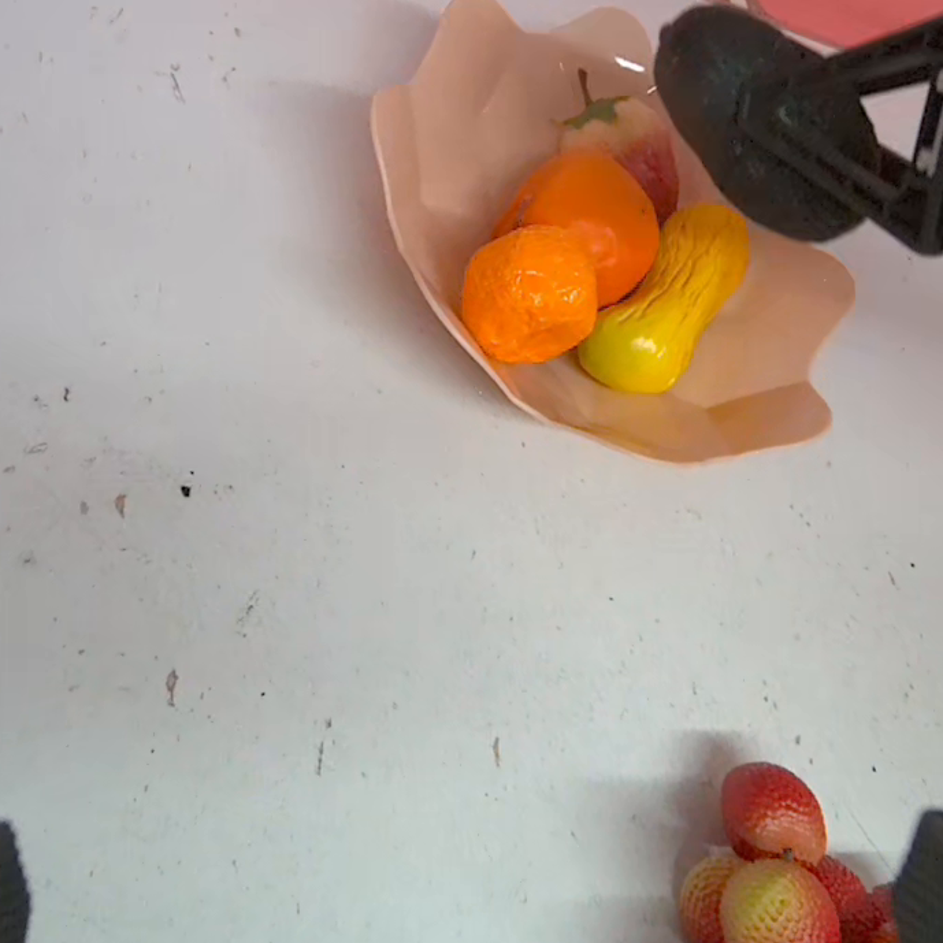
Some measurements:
- width across the smaller orange located at (x=526, y=304): 0.06 m.
- dist the fruit bowl located at (x=471, y=121) to the smaller orange located at (x=526, y=304): 0.13 m.
- the fruit bowl located at (x=471, y=121) z-depth: 0.46 m.
- the yellow elongated fruit located at (x=635, y=355) camera distance: 0.42 m.
- the smaller orange located at (x=526, y=304) camera range: 0.37 m.
